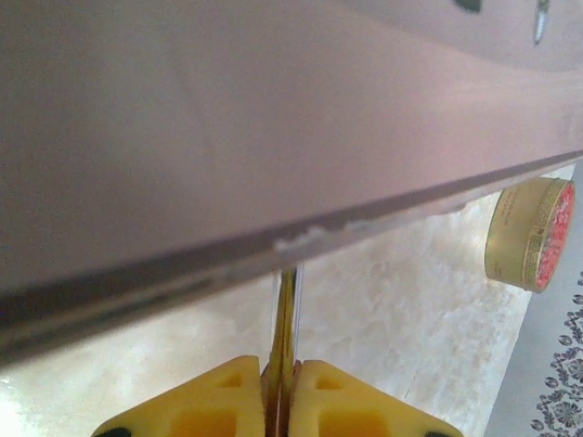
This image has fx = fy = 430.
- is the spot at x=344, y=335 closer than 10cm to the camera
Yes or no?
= No.
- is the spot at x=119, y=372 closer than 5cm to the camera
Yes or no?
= No.
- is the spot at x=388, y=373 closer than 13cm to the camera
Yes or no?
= No.
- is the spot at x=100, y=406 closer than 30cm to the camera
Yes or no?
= Yes.
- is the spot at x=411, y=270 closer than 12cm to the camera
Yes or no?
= No.
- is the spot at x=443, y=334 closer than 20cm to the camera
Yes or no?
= No.
